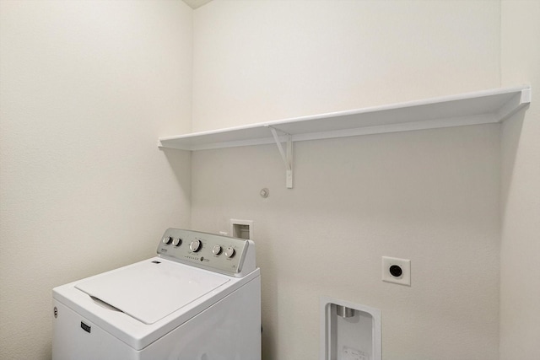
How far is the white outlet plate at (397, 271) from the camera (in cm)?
111.0
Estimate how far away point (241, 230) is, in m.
1.620
